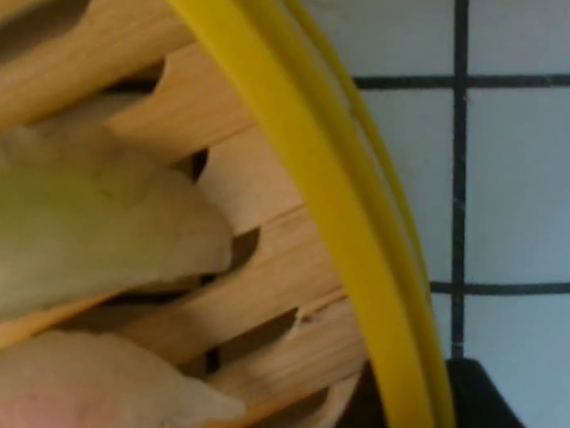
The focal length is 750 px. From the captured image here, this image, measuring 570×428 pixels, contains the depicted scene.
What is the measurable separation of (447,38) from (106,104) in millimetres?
56

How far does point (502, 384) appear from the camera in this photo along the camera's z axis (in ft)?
0.46

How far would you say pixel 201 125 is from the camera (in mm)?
104

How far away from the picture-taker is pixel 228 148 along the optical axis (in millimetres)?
105

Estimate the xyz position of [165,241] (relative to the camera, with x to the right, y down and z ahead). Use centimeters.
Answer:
(-1.6, 0.4, 10.4)

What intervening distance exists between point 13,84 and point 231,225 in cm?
3.4

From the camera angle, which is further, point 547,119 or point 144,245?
point 547,119

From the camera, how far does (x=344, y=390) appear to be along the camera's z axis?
113 millimetres

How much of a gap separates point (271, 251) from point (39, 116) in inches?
1.41

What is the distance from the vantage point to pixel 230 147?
0.10 m

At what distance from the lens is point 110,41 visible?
0.10 m

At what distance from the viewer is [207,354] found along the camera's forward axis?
11.4 cm

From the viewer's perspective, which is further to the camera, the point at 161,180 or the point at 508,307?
the point at 508,307

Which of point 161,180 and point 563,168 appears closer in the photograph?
point 161,180

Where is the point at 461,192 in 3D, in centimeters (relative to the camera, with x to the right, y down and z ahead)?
(3.1, -0.4, 13.1)

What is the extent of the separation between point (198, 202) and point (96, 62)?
0.073 feet

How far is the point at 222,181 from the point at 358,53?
0.04 m

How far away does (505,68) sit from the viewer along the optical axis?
4.91 inches

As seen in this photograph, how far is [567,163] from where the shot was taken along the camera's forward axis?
127 mm

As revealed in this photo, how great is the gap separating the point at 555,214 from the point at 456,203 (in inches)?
0.71

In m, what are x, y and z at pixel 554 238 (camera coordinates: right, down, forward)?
(0.049, 0.004, 0.131)
